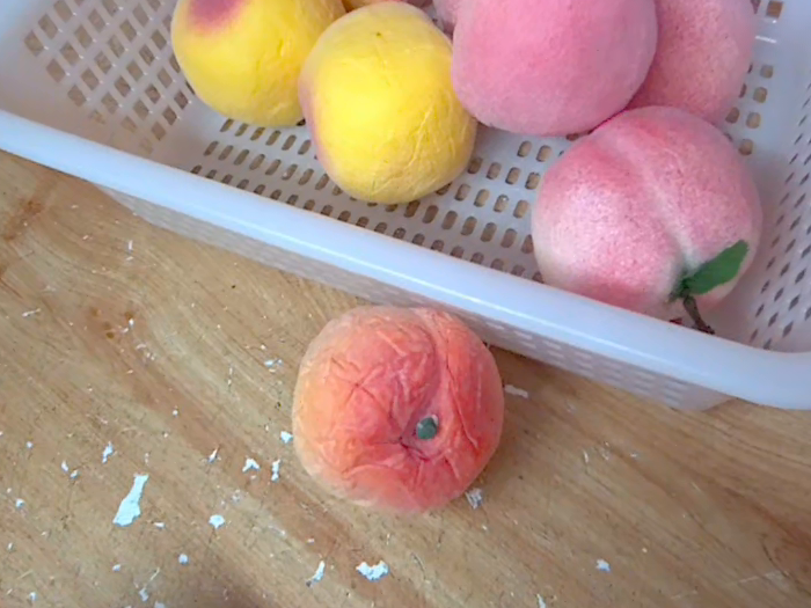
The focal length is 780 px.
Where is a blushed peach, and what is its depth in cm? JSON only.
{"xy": [401, 393], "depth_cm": 24.7}
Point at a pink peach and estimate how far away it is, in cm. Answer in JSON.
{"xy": [648, 199], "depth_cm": 26.1}
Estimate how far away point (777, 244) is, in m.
0.304
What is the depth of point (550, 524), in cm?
28.4
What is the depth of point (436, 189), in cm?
34.4
